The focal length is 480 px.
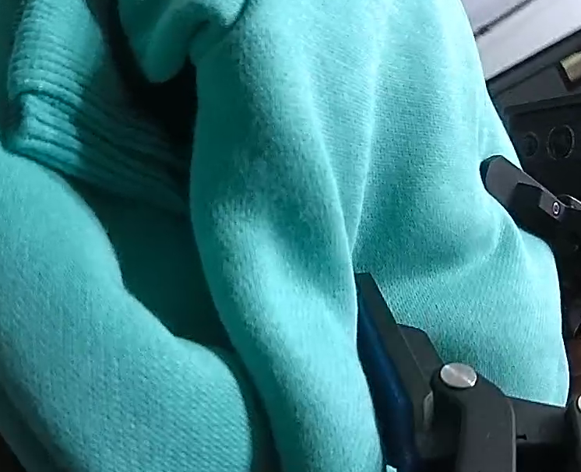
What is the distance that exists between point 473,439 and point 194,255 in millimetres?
59

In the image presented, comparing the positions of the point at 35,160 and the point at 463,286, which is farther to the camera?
the point at 463,286

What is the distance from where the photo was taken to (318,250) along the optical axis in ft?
0.265

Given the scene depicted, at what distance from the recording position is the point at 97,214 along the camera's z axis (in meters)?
0.073

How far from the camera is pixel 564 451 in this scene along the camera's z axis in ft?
0.252

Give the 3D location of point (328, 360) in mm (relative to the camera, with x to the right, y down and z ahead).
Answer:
(7, 21, 80)

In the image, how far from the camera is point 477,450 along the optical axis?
2.82 inches

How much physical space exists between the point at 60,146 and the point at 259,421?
2.19 inches

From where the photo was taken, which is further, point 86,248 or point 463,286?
point 463,286

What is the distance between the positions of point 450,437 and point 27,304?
7.5 cm

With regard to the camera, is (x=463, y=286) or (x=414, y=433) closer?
(x=414, y=433)

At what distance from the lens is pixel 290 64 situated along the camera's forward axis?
0.075 metres

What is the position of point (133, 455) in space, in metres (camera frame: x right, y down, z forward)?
(-0.023, 0.034, 0.065)

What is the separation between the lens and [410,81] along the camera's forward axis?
0.109m

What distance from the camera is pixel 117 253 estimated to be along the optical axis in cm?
7.3

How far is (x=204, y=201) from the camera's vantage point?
76mm

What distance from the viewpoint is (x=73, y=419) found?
62mm

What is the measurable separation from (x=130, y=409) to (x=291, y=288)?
3.2 centimetres

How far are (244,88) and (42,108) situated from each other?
3.3 cm

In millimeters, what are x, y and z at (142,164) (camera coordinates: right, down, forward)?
(-25, -12, 79)
